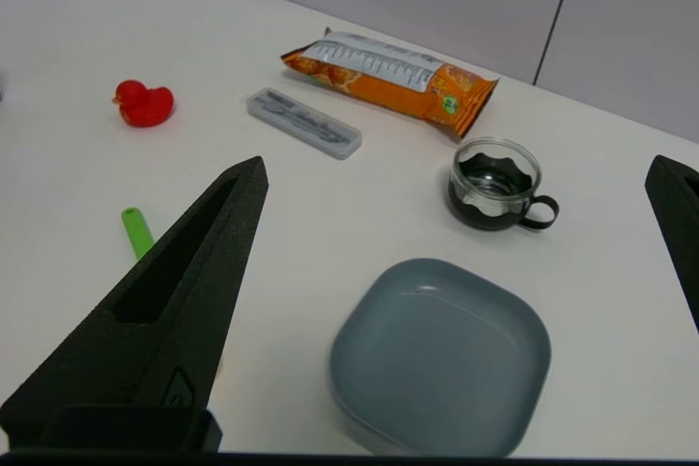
Can you estimate how long the snack bag at 390,76 is? Use a full sentence.
Answer: The estimated length of the snack bag at 390,76 is 205 mm.
Does a 30 mm opening suffice to grasp the snack bag at 390,76 across its width?
Answer: No
Based on this photo, what's the distance between the case at 303,124 and the snack bag at 390,76? Use a full sentence.
Answer: The segment joining the case at 303,124 and the snack bag at 390,76 has a length of 102 mm.
Seen from the camera, which is farther off, the dish at 447,412 or the snack bag at 390,76? Use a full sentence.
Answer: Between the dish at 447,412 and the snack bag at 390,76, the more distant from the lens is the snack bag.
